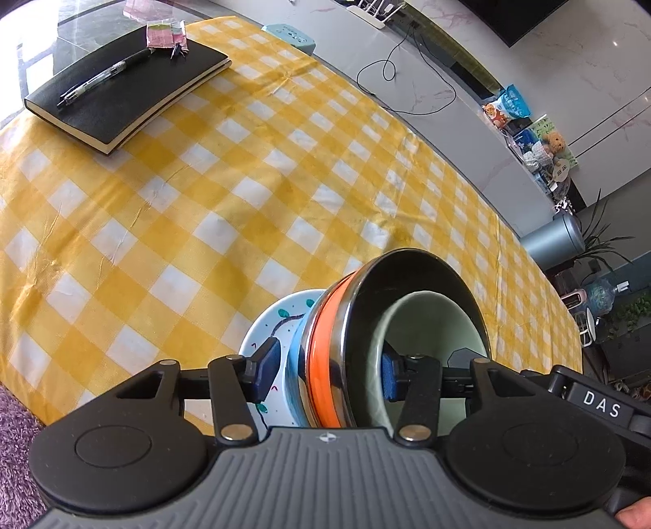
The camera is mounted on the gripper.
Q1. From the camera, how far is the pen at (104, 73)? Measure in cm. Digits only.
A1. 18.7

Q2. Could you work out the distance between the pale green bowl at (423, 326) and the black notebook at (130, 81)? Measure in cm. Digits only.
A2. 33.3

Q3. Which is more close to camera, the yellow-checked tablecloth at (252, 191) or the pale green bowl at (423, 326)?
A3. pale green bowl

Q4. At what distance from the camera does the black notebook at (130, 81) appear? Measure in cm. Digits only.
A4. 20.8

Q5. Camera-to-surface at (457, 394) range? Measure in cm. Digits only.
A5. 9.1

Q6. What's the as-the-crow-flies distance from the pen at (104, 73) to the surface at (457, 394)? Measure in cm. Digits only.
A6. 36.5

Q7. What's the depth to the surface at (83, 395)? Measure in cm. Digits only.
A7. 13.7

